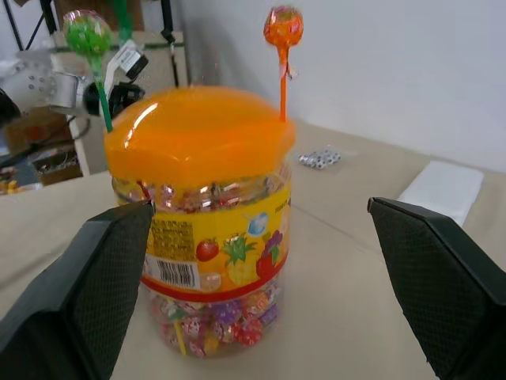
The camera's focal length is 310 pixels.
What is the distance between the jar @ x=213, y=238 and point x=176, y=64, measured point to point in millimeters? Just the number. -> 1053
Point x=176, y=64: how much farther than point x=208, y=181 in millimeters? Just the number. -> 920
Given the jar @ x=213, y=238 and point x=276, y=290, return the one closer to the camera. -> jar @ x=213, y=238
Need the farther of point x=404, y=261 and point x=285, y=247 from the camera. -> point x=285, y=247
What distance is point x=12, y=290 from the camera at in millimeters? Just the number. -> 341
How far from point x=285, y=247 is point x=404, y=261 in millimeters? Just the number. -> 179
